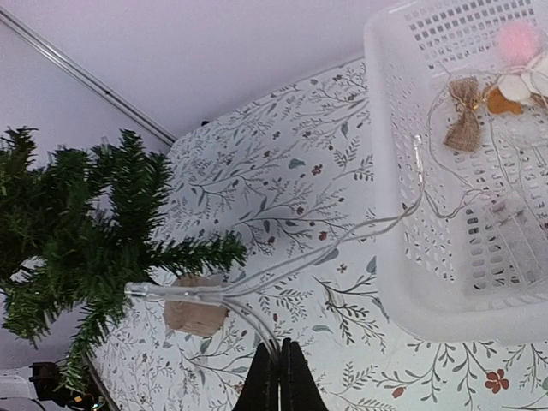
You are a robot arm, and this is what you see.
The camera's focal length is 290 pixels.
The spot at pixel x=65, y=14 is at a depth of 499 mm.
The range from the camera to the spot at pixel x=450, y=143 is 254 mm.
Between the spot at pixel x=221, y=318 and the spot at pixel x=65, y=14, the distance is 797 mm.
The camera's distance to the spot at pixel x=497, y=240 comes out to 192 mm.
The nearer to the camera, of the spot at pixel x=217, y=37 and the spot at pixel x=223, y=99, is the spot at pixel x=217, y=37.
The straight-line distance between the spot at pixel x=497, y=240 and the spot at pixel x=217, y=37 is 578 mm.
